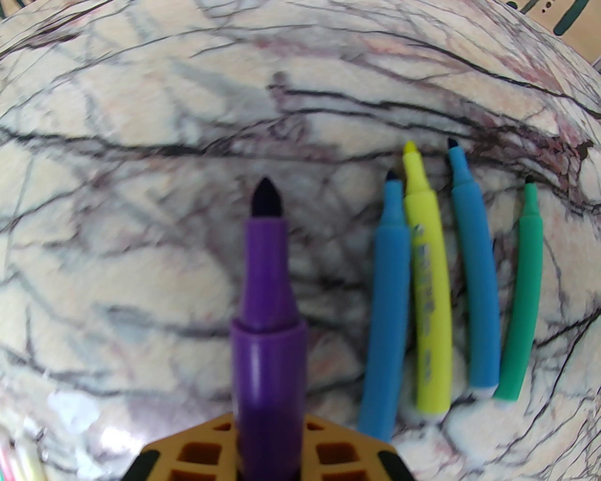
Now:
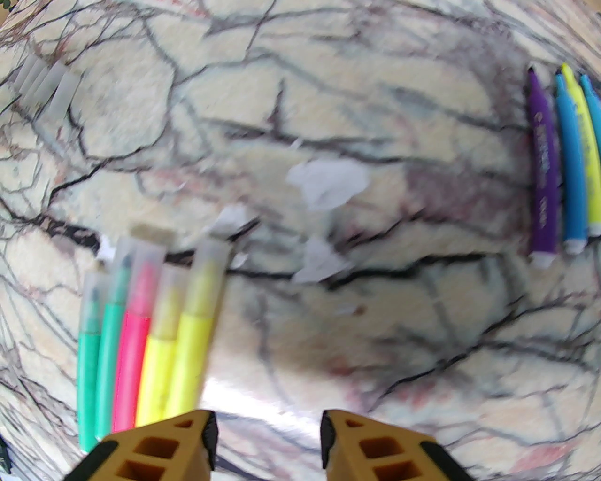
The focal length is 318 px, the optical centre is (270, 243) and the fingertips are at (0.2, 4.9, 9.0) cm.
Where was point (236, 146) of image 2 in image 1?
[15, 371]
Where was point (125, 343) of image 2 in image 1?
out of view
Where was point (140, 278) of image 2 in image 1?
[1, 456]
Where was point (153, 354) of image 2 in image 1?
out of view
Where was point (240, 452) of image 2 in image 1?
out of view
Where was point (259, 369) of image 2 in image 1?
out of view
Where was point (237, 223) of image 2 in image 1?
[34, 432]
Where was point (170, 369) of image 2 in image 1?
out of view
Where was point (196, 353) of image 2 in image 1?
out of view
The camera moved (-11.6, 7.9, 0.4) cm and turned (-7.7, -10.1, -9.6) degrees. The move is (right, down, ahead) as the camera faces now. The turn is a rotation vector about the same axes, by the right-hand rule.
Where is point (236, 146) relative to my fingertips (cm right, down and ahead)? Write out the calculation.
Same point in image 1: (15, 371)
Lens distortion: too large to triangulate
Depth by eye: about 15.0 cm
Right of the camera: about -1.7 cm
Down from the camera: about -4.8 cm
From the fingertips = (right, down, depth) - fingertips = (-1.7, -4.8, 15.0) - (0.2, 4.9, 9.0) = (-1.9, -9.7, 6.0) cm
Between the fingers? no
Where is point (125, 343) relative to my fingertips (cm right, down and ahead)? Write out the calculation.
Same point in image 1: out of view, so can't triangulate
Depth by eye: about 14.2 cm
Right of the camera: about -7.4 cm
Down from the camera: about 5.1 cm
From the fingertips = (right, down, depth) - fingertips = (-7.4, 5.1, 14.2) - (0.2, 4.9, 9.0) = (-7.6, 0.2, 5.2) cm
Between the fingers? no
